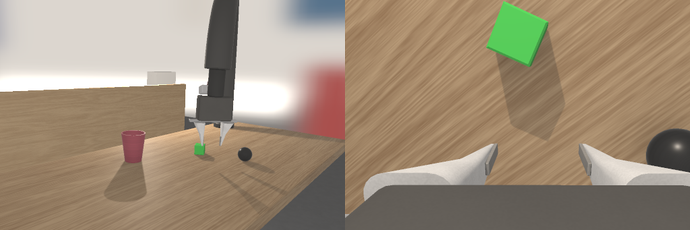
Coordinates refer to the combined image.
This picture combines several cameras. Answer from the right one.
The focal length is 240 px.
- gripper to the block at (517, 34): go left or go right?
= left
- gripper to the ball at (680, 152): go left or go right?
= right
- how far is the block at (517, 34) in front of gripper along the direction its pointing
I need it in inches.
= 0.6
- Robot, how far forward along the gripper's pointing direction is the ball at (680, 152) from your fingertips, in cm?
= 0.5
